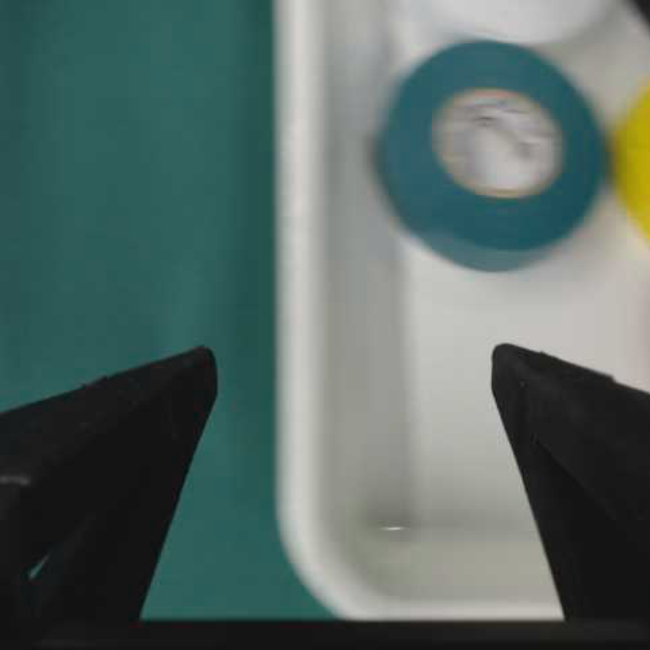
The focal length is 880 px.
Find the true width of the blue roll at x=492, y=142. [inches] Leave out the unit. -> 2.6
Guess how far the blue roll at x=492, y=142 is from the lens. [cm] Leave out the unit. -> 28.3
